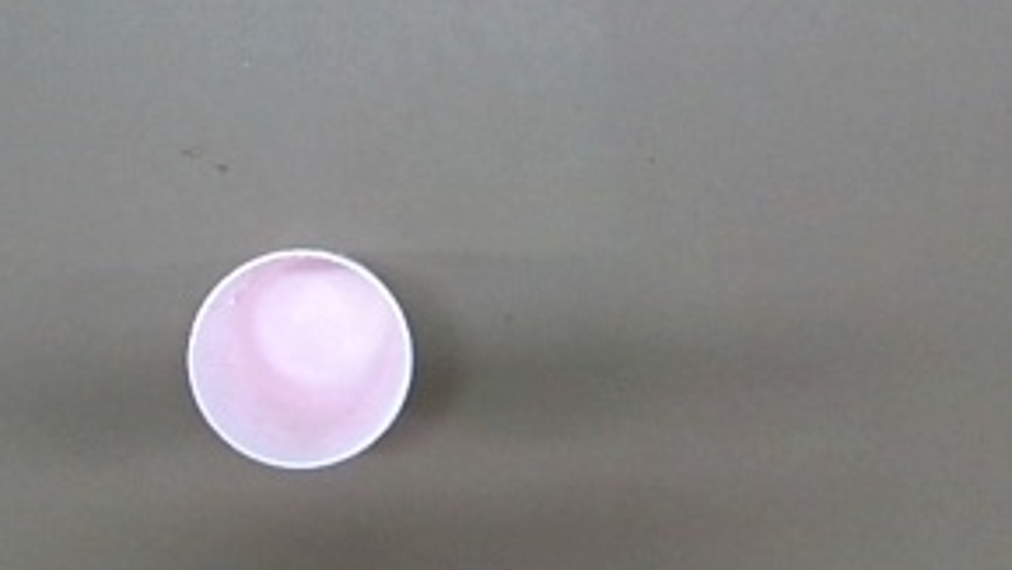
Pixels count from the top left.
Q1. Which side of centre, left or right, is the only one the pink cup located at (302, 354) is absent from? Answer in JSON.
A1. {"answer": "right"}

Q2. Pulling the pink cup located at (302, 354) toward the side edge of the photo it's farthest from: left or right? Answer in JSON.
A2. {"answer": "right"}

